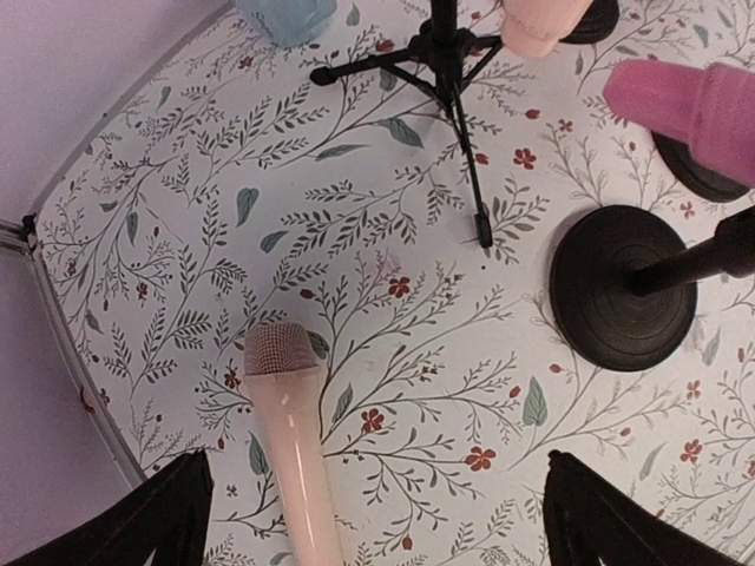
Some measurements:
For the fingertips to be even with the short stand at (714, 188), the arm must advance seventeen centimetres.
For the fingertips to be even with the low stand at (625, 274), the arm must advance fifteen centimetres.
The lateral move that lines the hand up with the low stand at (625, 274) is sixteen centimetres right.
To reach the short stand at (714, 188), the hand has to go right.
